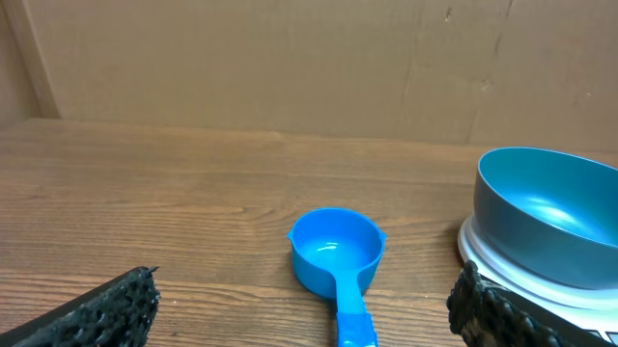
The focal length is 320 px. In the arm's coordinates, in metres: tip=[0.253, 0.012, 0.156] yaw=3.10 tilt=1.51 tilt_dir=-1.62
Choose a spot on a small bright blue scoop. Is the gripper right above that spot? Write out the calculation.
Small bright blue scoop: pixel (337, 255)
Going straight down, the gripper lands: below the picture
Error right in the picture ≈ 0.041 m
Error up in the picture ≈ 0.179 m
Picture right, in the arm's axes = (cos(yaw), sin(yaw)) = (cos(3.10), sin(3.10)) = (-0.999, 0.042)
Picture up, in the arm's axes = (-sin(yaw), cos(yaw)) = (-0.042, -0.999)
Move = error right * picture right + error up * picture up = 0.041 * (-0.999, 0.042) + 0.179 * (-0.042, -0.999) = (-0.048, -0.177) m
Target = tip + move = (0.253, 0.012) + (-0.048, -0.177) = (0.205, -0.165) m
Distance to move = sqrt((-0.048)^2 + (-0.177)^2) = 0.183 m
Lined up (within 0.02 m)? 0.183 >= 0.02, so no
